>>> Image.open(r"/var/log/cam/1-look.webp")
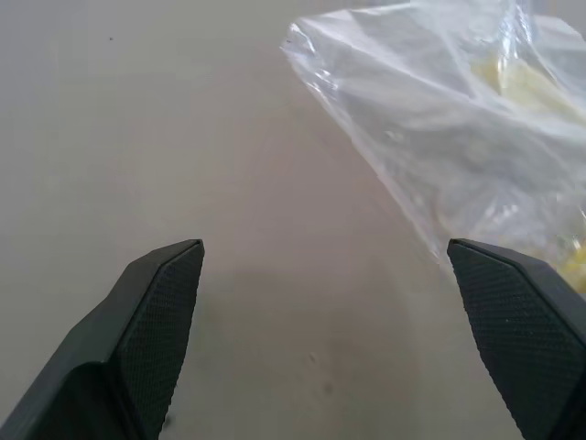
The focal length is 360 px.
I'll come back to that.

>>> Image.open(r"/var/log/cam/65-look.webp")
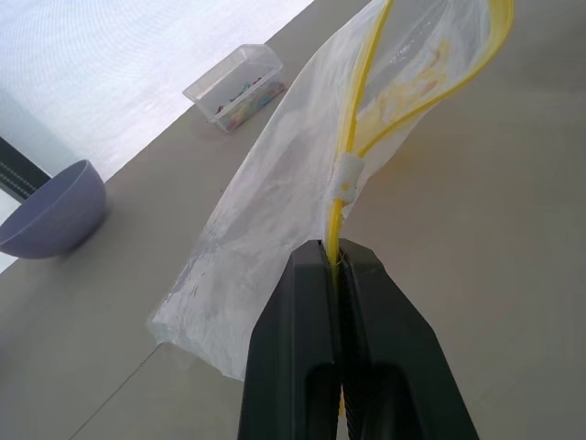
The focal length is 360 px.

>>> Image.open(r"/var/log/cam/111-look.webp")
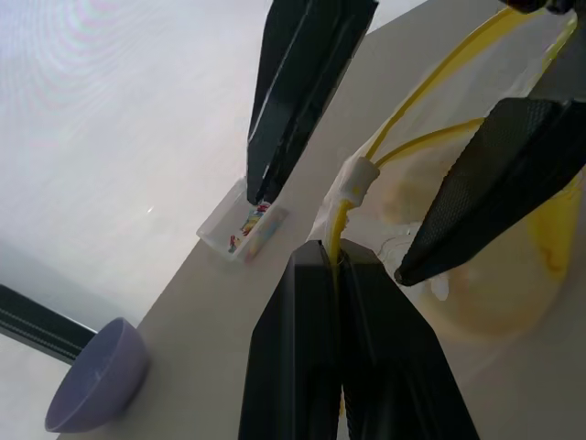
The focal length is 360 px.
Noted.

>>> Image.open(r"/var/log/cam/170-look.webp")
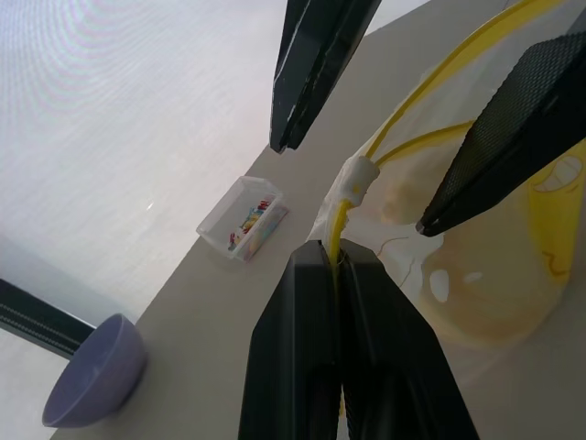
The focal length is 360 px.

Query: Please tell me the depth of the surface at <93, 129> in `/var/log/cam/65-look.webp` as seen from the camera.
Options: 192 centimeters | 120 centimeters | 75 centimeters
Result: 75 centimeters
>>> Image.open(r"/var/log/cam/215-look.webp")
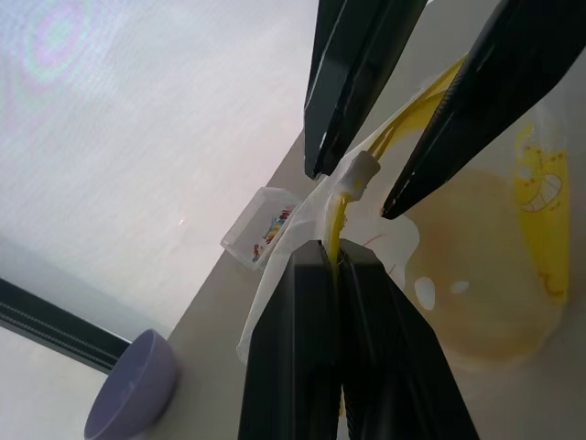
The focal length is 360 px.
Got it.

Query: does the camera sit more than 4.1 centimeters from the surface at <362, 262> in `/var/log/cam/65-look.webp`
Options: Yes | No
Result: Yes
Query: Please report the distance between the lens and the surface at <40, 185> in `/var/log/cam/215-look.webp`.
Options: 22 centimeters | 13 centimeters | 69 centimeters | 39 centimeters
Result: 69 centimeters
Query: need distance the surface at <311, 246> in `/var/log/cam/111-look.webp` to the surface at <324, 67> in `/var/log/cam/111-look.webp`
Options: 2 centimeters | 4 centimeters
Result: 4 centimeters
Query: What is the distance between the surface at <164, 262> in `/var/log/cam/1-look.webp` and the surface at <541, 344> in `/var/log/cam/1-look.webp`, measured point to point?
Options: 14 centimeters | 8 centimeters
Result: 8 centimeters
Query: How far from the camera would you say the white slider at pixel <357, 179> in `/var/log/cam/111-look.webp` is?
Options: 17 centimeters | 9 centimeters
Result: 9 centimeters
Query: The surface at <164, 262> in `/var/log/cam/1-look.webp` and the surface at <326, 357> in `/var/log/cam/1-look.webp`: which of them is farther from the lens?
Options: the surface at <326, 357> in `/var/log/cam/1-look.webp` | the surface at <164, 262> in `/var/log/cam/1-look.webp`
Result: the surface at <326, 357> in `/var/log/cam/1-look.webp`
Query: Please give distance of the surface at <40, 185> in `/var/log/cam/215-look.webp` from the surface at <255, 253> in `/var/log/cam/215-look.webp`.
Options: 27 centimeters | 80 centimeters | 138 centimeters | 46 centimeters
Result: 46 centimeters
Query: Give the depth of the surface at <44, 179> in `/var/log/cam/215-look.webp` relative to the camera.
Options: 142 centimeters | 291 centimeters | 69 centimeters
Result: 69 centimeters
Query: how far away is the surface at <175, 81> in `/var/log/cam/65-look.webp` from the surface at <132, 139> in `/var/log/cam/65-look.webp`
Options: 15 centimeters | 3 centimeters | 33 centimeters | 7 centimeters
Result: 15 centimeters
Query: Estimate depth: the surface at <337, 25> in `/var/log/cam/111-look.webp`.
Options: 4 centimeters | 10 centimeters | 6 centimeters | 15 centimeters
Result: 6 centimeters
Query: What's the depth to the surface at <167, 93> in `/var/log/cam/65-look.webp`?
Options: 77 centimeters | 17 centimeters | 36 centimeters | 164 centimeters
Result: 77 centimeters
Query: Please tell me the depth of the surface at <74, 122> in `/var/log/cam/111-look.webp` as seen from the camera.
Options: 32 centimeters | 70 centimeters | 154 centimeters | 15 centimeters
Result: 70 centimeters
